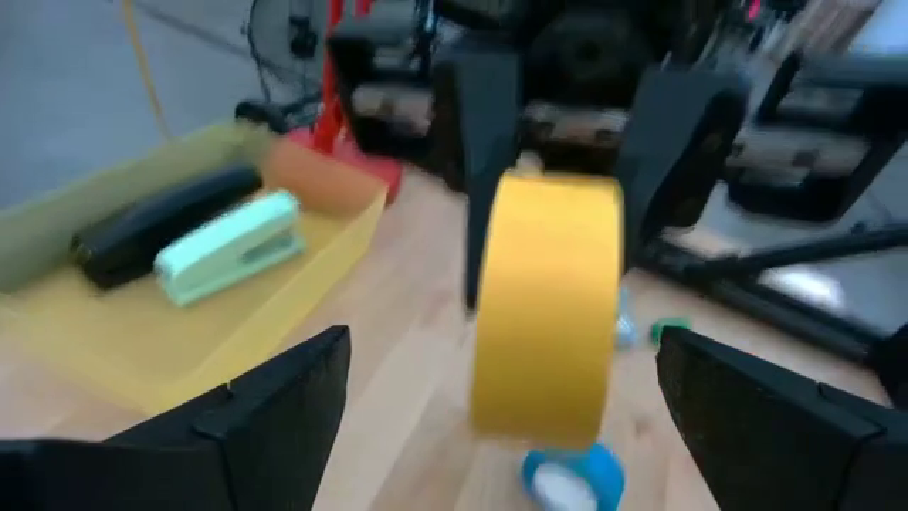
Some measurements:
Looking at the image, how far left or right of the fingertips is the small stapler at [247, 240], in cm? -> Left by 18.3 centimetres
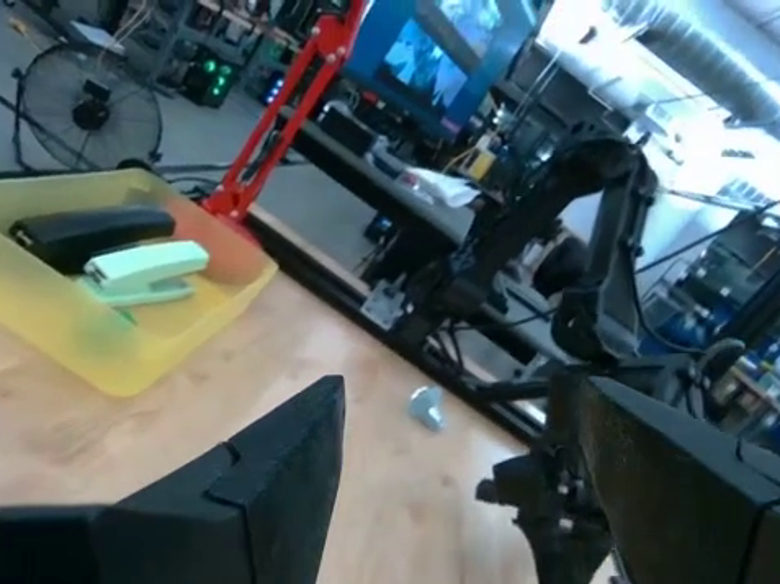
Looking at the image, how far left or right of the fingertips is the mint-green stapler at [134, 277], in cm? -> Left by 25.6 centimetres
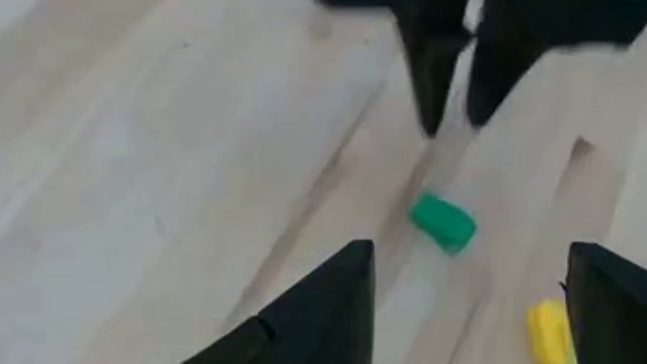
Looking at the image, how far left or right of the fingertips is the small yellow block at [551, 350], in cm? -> Right by 7.2 centimetres
